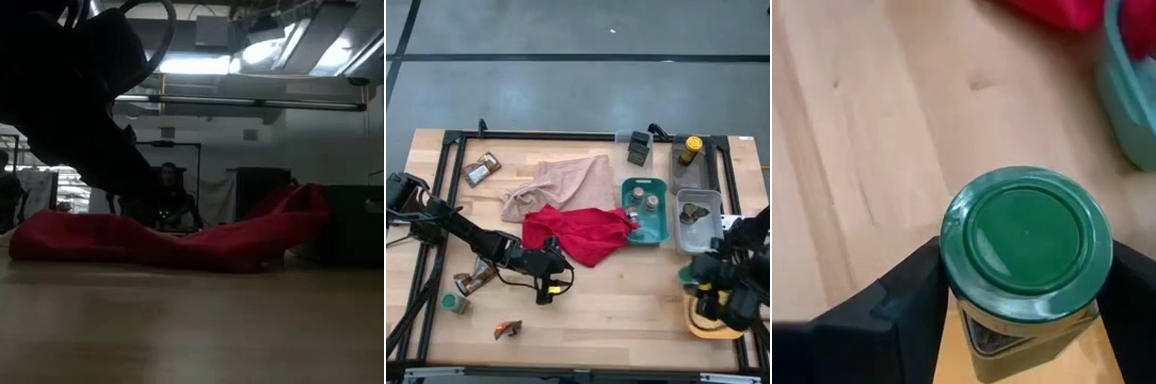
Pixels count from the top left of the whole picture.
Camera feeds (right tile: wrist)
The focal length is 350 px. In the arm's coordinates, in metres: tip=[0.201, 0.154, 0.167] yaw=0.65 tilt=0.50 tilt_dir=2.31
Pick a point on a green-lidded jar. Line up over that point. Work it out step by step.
Green-lidded jar: at (1025, 251)
Where the gripper would land: (1025, 250)
Error right in the image ≈ -0.001 m
Error up in the image ≈ 0.001 m
Image right, in the arm's axes = (cos(yaw), sin(yaw)) = (cos(0.65), sin(0.65)) = (0.796, 0.605)
Image up, in the arm's axes = (-sin(yaw), cos(yaw)) = (-0.605, 0.796)
Move = error right · image right + error up · image up = -0.001 · (0.796, 0.605) + 0.001 · (-0.605, 0.796) = (-0.001, 0.000) m
Target = tip + move = (0.201, 0.154) + (-0.001, 0.000) = (0.200, 0.154) m
Distance to move = √((-0.001)² + 0.000²) = 0.001 m
Lined up before the move (within 0.02 m)? 0.001 < 0.02, so yes
